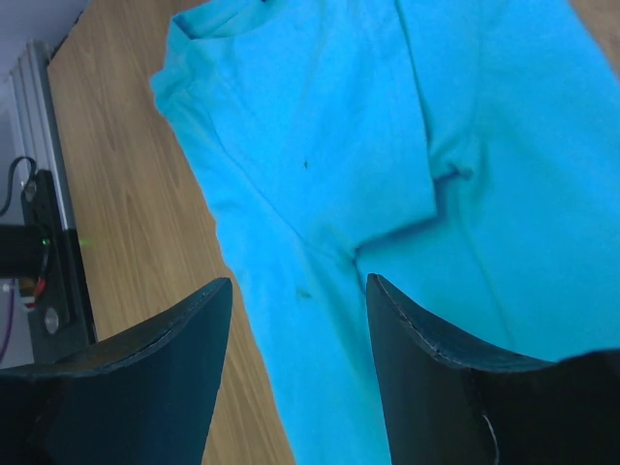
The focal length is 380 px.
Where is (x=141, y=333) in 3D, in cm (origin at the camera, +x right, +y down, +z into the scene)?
(-4.0, 2.3, 8.9)

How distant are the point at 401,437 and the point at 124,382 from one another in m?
0.067

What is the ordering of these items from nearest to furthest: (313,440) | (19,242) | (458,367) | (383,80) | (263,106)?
(458,367) → (383,80) → (313,440) → (263,106) → (19,242)

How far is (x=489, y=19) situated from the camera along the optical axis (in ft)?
0.616

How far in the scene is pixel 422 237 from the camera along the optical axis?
0.208 m

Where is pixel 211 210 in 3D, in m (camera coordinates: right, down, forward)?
(-0.077, -0.019, 0.294)

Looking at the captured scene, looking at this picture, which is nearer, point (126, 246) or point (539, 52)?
point (539, 52)

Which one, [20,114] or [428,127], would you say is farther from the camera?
[20,114]

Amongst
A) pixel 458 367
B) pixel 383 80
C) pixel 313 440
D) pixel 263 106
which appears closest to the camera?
pixel 458 367

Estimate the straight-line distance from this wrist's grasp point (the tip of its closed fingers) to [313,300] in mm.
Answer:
95

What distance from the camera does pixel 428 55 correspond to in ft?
0.669

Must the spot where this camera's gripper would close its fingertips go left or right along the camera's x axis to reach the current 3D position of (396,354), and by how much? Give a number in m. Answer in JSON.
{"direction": "right", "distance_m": 0.027}

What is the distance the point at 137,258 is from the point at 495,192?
31.3cm

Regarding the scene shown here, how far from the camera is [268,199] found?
0.849ft

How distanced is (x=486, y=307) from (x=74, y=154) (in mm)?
454

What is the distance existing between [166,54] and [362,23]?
0.193 metres

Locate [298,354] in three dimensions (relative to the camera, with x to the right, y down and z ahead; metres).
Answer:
(-0.008, 0.076, 0.246)

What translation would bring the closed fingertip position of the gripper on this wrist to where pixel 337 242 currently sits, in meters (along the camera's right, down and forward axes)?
(0.020, -0.015, 0.077)

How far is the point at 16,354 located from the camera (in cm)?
49.7

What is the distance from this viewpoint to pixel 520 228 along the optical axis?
180 mm

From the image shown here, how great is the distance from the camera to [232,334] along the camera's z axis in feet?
0.952

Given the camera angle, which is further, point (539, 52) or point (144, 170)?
point (144, 170)

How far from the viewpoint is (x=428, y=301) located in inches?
8.09

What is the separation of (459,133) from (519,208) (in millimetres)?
47

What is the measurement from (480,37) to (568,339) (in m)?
0.150

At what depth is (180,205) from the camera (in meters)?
0.327

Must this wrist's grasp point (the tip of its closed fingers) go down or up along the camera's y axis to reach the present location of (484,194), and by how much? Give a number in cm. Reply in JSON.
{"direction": "up", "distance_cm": 3.9}
